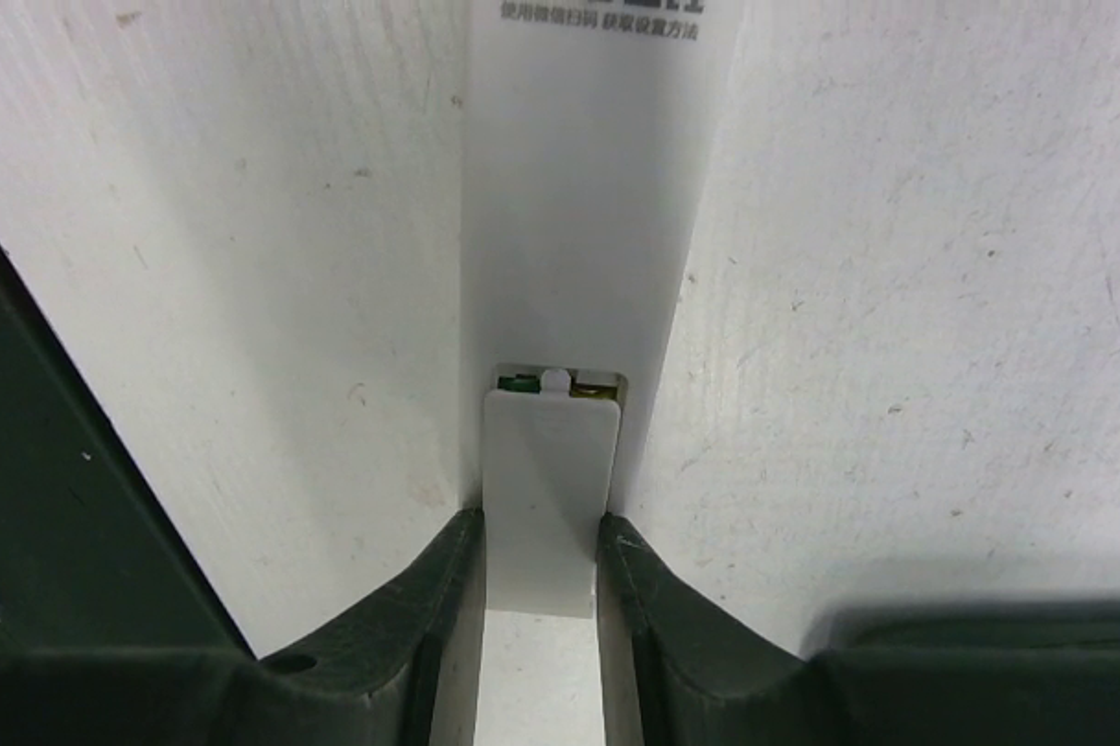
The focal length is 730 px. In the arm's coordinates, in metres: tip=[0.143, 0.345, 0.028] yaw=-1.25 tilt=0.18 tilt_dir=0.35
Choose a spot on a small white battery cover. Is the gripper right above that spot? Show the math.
Small white battery cover: at (548, 446)
Spot straight below the gripper: (540, 530)
Error right in the image: about 0.001 m
Error up in the image: about 0.023 m
Image right, in the arm's axes = (cos(yaw), sin(yaw)) = (cos(-1.25), sin(-1.25)) = (0.315, -0.949)
Image up, in the arm's axes = (-sin(yaw), cos(yaw)) = (0.949, 0.315)
Move = error right * image right + error up * image up = 0.001 * (0.315, -0.949) + 0.023 * (0.949, 0.315) = (0.022, 0.006) m
Goal = tip + move = (0.143, 0.345) + (0.022, 0.006) = (0.165, 0.351) m
Distance to move = sqrt(0.022^2 + 0.006^2) = 0.023 m
Lined up (within 0.02 m)? 0.023 >= 0.02, so no
